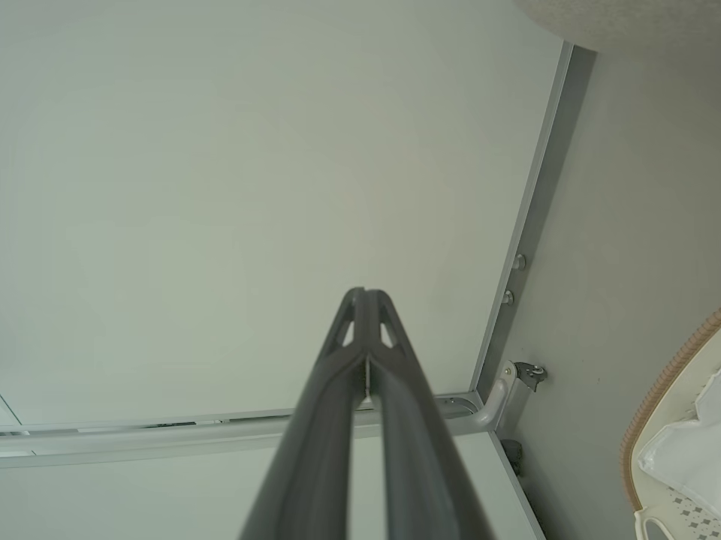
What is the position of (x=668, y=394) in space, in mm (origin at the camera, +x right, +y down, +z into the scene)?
(294, 119, 346)

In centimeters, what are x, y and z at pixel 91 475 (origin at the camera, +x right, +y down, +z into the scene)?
(-55.4, 42.5, 72.8)

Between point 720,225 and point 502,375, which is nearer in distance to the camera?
point 720,225

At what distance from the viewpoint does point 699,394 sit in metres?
0.337

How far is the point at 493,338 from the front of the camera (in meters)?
0.942

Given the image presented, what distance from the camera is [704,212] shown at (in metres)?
0.430

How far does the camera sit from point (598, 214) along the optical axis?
60.5 cm

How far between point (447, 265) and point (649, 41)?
1.783 feet

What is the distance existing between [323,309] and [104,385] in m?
0.521

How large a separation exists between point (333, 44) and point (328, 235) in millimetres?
308

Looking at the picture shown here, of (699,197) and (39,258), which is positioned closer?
(699,197)

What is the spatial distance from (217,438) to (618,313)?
82.2 centimetres

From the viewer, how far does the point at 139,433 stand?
0.804m

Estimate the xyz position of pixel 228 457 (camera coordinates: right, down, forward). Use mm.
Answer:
(-281, 401, 777)

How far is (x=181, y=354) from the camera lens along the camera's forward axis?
0.766 m

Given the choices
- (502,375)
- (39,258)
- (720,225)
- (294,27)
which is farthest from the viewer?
(502,375)

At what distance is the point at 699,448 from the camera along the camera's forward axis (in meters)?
0.356

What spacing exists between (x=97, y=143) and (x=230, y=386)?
1.812 feet

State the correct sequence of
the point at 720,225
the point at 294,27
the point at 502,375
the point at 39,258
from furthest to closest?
the point at 502,375, the point at 39,258, the point at 294,27, the point at 720,225

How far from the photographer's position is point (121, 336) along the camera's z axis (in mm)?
724

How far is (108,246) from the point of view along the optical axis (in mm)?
637

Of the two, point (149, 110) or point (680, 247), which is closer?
point (680, 247)

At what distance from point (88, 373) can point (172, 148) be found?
542 millimetres
